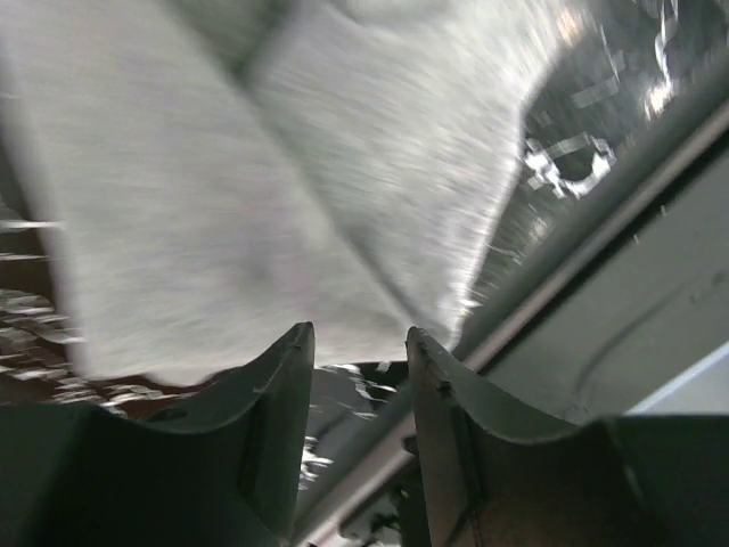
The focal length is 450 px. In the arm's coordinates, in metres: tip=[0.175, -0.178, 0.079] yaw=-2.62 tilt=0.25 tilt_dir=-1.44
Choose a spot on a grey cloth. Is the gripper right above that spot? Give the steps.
Grey cloth: at (330, 193)
Spot straight below the gripper: (350, 252)
Gap right in the picture ≈ -0.008 m
Gap up in the picture ≈ 0.025 m
Picture right, in the arm's axes = (cos(yaw), sin(yaw)) = (cos(-2.62), sin(-2.62)) = (-0.867, -0.498)
Picture up, in the arm's axes = (-sin(yaw), cos(yaw)) = (0.498, -0.867)
Move = gap right · picture right + gap up · picture up = -0.008 · (-0.867, -0.498) + 0.025 · (0.498, -0.867) = (0.019, -0.018) m
New position = tip + move = (0.175, -0.178) + (0.019, -0.018) = (0.194, -0.196) m
Length of the move = √(0.019² + (-0.018)²) = 0.026 m
Lined up (within 0.02 m)? 0.026 ≥ 0.02, so no
